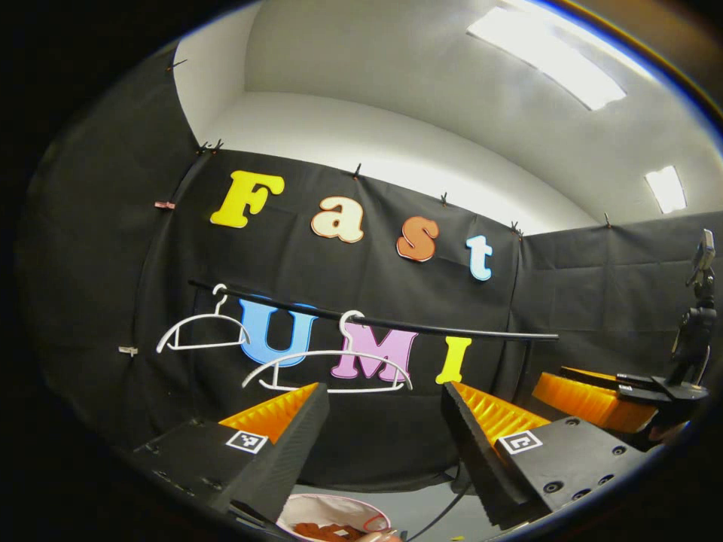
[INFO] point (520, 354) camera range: 38.2 inches
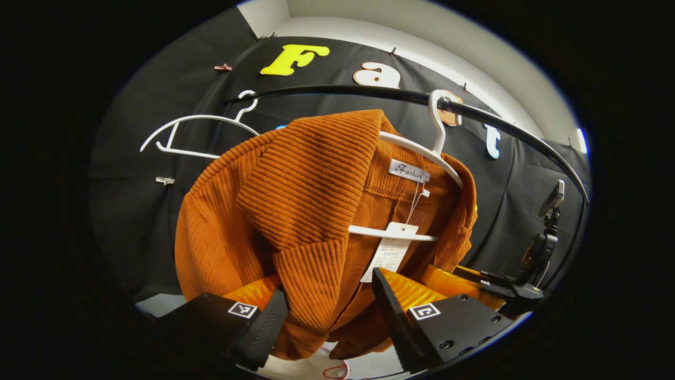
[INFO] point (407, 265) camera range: 7.3 inches
